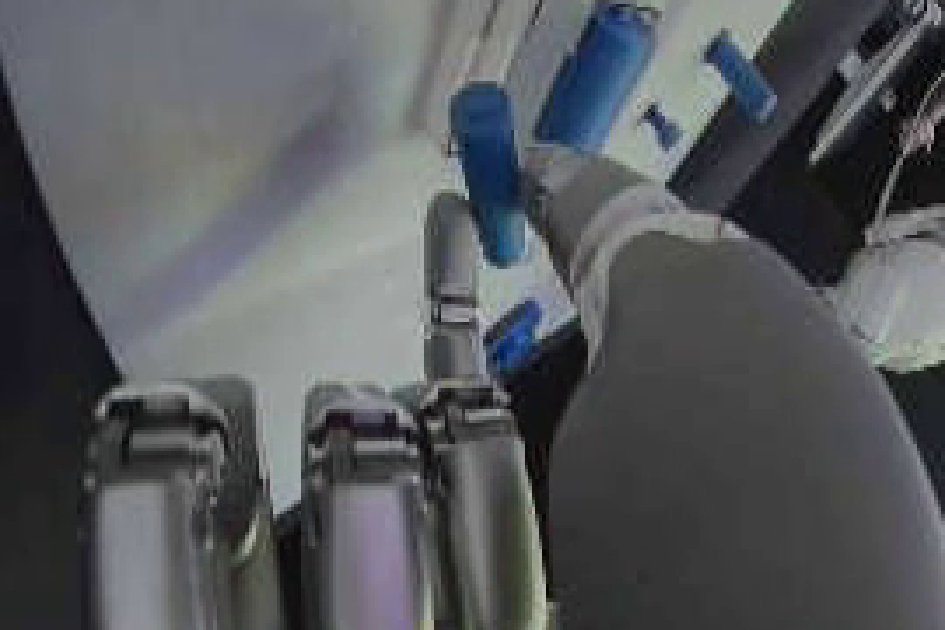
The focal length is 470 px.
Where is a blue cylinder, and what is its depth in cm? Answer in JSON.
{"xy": [614, 50], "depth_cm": 13.5}
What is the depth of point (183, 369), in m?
0.139
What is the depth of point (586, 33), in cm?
13.4
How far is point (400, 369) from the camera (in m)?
0.267
